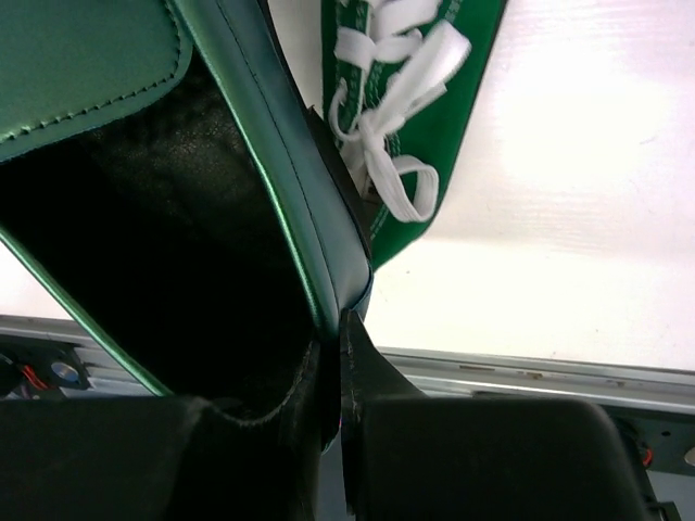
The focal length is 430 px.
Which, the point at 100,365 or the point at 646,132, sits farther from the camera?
the point at 100,365

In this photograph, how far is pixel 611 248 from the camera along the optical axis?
0.261 m

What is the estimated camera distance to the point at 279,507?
0.061 meters

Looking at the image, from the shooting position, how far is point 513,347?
12.84 inches

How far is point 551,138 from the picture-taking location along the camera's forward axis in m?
0.230

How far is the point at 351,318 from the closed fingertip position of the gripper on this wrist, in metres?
0.021

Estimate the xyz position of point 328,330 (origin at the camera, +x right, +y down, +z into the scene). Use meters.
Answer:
(-0.006, 0.019, 0.121)

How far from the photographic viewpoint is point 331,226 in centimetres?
12.7

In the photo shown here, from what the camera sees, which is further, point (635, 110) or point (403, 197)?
point (635, 110)

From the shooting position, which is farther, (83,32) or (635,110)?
(635,110)

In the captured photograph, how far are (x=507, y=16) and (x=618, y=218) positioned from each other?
131 mm

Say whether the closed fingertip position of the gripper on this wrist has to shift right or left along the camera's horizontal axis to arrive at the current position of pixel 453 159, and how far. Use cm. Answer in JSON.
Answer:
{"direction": "right", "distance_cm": 5.7}

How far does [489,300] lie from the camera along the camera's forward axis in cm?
30.3

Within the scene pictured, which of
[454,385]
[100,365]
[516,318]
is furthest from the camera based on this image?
[100,365]

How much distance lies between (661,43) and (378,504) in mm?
249

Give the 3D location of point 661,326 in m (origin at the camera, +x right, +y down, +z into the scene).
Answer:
(0.211, 0.042, 0.287)

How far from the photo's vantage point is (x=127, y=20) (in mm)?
86

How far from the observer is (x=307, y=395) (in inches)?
3.04

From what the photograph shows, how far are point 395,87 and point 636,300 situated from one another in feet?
0.754

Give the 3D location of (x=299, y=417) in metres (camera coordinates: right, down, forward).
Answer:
(-0.008, 0.023, 0.064)

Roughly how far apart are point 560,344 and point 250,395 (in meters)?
0.296

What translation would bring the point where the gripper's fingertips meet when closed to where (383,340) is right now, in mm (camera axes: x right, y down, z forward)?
(33, 43, 199)

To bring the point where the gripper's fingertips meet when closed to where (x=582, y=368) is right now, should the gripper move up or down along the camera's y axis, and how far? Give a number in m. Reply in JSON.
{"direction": "down", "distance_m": 0.061}

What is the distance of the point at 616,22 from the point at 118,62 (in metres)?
0.212

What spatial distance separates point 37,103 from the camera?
0.280ft

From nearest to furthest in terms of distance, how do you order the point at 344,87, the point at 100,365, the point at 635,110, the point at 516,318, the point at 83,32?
the point at 83,32 < the point at 344,87 < the point at 635,110 < the point at 516,318 < the point at 100,365

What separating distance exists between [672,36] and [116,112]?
233 millimetres
